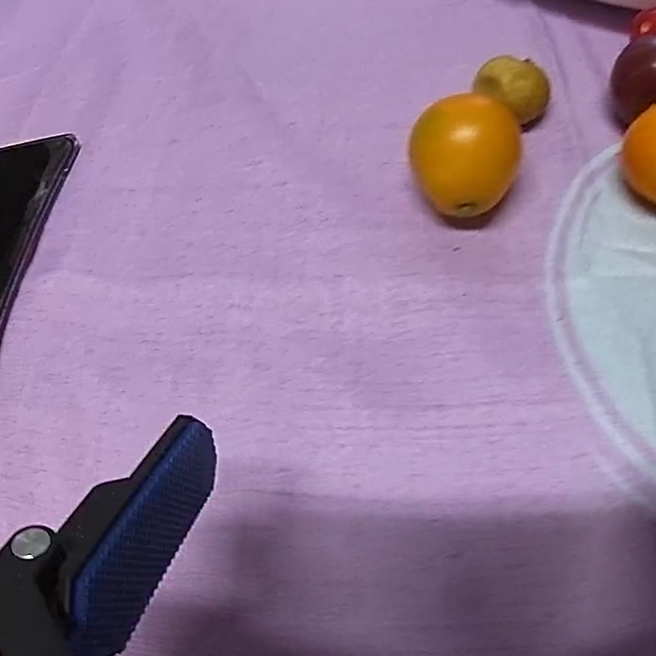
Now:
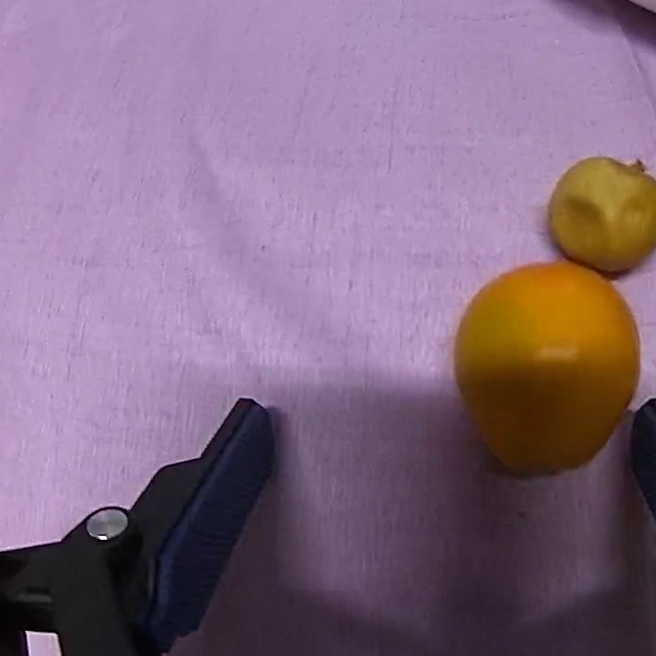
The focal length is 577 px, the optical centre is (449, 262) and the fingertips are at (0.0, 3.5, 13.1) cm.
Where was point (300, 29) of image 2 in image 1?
[310, 17]
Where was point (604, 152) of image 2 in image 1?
[505, 55]
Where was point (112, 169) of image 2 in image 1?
[184, 94]
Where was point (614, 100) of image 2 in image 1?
[523, 43]
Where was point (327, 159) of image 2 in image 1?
[329, 83]
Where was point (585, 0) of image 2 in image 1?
out of view
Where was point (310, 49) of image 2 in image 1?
[315, 29]
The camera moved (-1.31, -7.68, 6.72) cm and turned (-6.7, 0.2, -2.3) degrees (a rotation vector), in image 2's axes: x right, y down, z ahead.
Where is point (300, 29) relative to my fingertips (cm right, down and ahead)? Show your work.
Same point in image 1: (310, 17)
Lens distortion: too large to triangulate
Depth by eye ≈ 18.0 cm
Right of the camera ≈ -5.1 cm
Down from the camera ≈ -7.9 cm
Offset = (right, down, depth) - fingertips = (-5.1, -7.9, 18.0) - (0.0, 3.5, 13.1) = (-5.1, -11.4, 4.9) cm
Between the fingers? no
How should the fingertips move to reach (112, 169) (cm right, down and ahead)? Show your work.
Same point in image 1: (184, 94)
Lens distortion: too large to triangulate
Depth by eye ≈ 14.9 cm
Right of the camera ≈ -10.0 cm
Down from the camera ≈ -2.8 cm
Offset = (right, down, depth) - fingertips = (-10.0, -2.8, 14.9) - (0.0, 3.5, 13.1) = (-10.0, -6.3, 1.8) cm
Between the fingers? no
